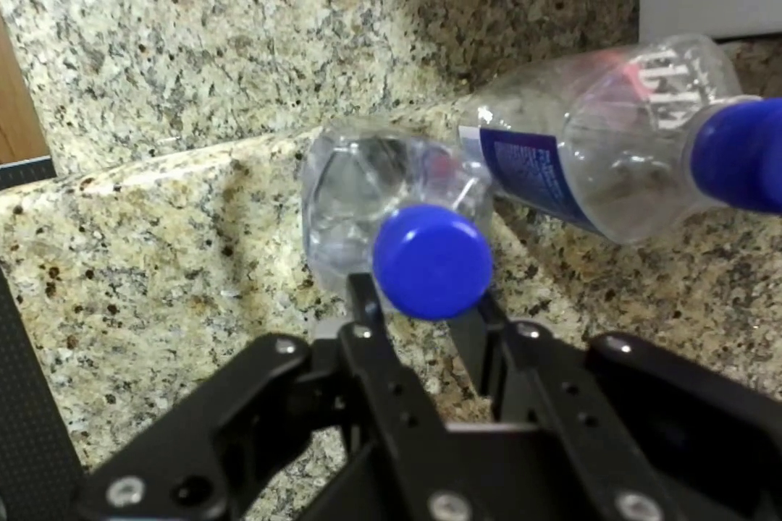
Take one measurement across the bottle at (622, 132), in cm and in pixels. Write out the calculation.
Actual size ≈ 6.8 cm
Edges: (607, 50), (643, 239)
Size in the image = √((643 − 607)² + (239 − 50)²) = 192 px
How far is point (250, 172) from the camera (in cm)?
29.8
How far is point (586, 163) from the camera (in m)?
0.178
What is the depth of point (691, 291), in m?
0.342
